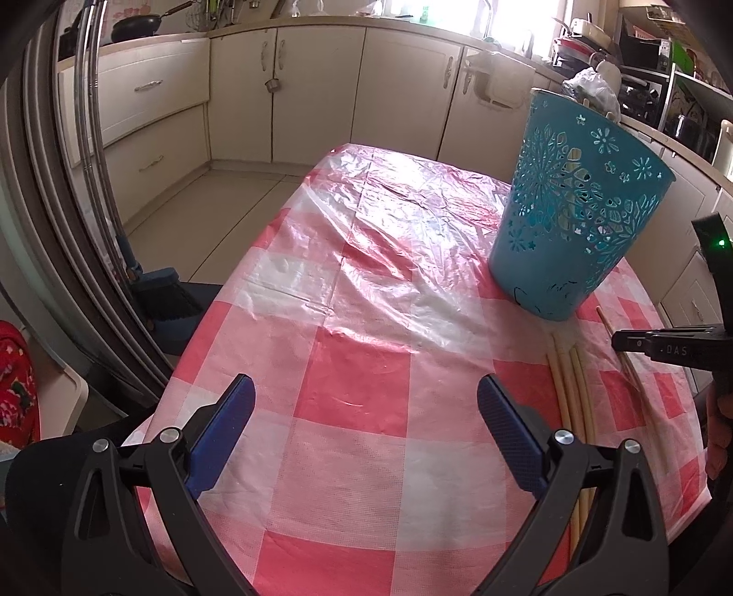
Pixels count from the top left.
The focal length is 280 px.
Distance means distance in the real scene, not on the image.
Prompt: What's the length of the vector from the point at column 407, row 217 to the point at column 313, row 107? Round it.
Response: roughly 41 inches

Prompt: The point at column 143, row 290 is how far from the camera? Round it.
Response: roughly 17 inches

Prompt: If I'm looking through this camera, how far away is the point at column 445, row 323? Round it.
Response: roughly 7 inches

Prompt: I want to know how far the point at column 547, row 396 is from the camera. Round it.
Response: roughly 6 inches

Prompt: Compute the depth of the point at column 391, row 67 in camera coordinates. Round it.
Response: roughly 31 inches

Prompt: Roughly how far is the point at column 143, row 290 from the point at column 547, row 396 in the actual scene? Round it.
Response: roughly 24 inches

